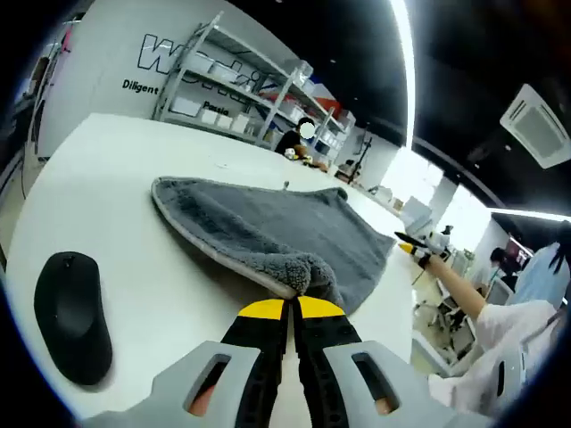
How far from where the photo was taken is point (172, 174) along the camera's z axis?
0.311m

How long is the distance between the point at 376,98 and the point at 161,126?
4354 mm

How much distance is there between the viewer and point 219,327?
0.405 ft

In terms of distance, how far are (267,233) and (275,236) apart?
0.045 feet

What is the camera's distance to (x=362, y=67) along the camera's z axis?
2.435 metres

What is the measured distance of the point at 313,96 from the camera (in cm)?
383.5

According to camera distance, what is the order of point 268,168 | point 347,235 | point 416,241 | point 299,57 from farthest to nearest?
point 299,57
point 268,168
point 416,241
point 347,235

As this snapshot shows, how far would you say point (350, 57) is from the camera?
7.523ft

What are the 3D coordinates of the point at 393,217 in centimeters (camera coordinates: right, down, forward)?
(102.6, 3.3, 164.4)

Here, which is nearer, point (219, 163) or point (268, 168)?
point (219, 163)

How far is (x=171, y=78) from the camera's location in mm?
1563

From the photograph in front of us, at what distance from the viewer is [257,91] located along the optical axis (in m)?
2.668

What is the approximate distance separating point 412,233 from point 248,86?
7.757ft

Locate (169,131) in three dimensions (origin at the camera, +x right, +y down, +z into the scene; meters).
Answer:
(-0.486, -0.337, 0.609)

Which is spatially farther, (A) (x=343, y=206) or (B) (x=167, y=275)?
(A) (x=343, y=206)

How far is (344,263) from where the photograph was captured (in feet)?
1.020

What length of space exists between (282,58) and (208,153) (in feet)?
10.805

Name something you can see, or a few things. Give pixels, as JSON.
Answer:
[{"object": "black mouse", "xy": [71, 316]}]
